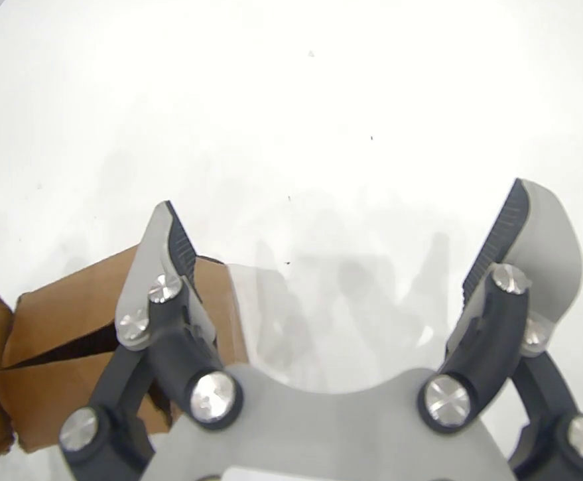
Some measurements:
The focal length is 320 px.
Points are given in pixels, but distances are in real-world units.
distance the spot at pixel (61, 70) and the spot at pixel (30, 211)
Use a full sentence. A straight line from the spot at pixel (61, 70) to the spot at pixel (30, 211) would be 17.1 cm long.
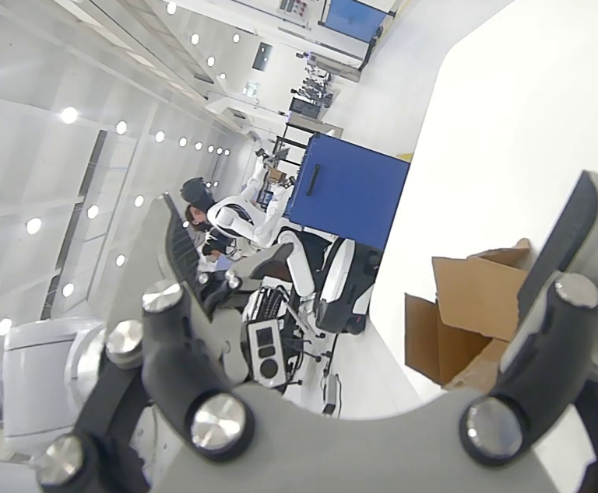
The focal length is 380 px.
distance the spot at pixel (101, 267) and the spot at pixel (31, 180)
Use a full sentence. A straight line from the spot at pixel (101, 267) to the spot at pixel (31, 180) would be 196.4 cm long.
